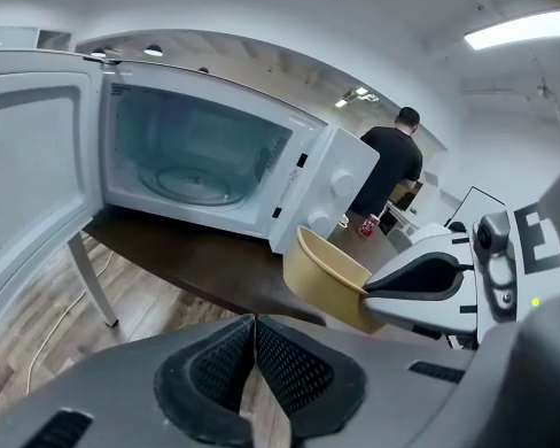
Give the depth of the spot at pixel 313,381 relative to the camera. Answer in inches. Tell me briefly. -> That's 2.3 inches.
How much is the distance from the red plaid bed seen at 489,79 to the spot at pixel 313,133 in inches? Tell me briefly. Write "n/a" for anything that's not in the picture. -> n/a
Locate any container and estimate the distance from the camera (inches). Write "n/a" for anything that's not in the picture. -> 327,277, 6.2 inches
